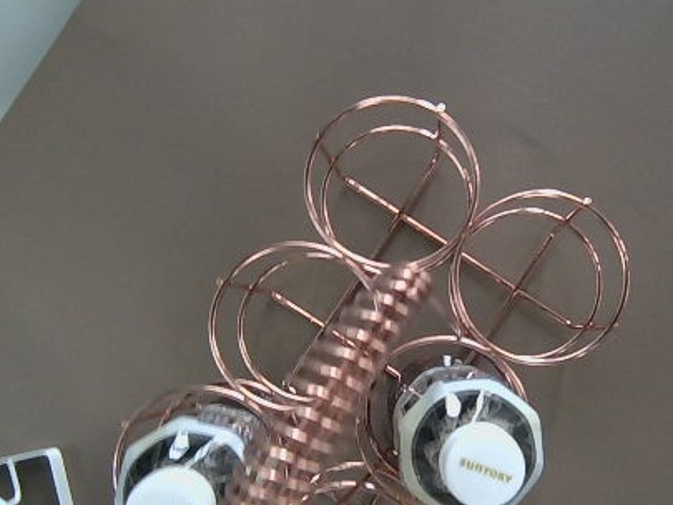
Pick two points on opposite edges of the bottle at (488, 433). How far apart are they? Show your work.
Actual size ~ 5.7 cm
Edge pixels: (398, 446), (539, 427)
Apparent size = sqrt((539 - 398)**2 + (446 - 427)**2) = 142 px
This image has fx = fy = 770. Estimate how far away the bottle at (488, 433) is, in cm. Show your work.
Depth = focal length * actual size / apparent size = 770 * 5.7 / 142 = 30.9 cm
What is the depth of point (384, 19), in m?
0.50
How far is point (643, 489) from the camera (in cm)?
49.5
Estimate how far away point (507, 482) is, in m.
0.28
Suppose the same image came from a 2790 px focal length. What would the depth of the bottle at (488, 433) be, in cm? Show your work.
Depth = focal length * actual size / apparent size = 2790 * 5.7 / 142 = 112.0 cm
